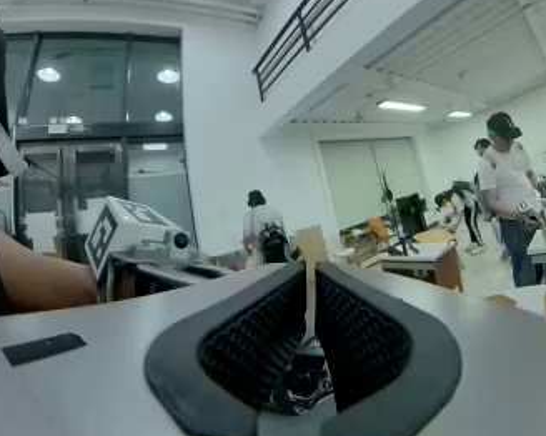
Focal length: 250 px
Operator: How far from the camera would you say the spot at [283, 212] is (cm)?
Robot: About 409.3 centimetres.
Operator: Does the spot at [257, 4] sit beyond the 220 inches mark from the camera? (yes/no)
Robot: No.
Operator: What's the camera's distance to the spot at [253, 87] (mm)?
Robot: About 3918 millimetres.
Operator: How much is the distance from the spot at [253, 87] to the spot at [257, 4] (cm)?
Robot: About 158.9 centimetres.
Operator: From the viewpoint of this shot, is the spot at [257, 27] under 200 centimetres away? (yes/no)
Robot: No.
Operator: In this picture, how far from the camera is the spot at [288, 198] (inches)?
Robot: About 163.0 inches.
